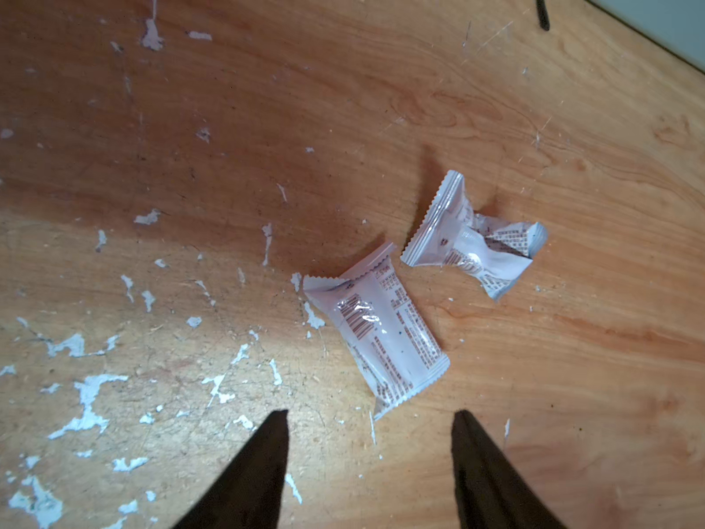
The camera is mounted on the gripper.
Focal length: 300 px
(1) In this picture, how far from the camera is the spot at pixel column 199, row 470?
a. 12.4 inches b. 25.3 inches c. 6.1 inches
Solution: c
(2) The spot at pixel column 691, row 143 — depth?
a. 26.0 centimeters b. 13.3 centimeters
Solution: a
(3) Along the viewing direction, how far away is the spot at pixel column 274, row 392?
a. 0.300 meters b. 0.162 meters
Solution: b
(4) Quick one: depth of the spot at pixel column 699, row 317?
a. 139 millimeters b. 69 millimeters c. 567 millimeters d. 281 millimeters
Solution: d
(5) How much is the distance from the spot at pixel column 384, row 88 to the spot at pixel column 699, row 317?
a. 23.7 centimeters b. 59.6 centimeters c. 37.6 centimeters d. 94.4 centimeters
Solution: c
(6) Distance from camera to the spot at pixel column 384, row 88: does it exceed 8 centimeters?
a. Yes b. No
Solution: a
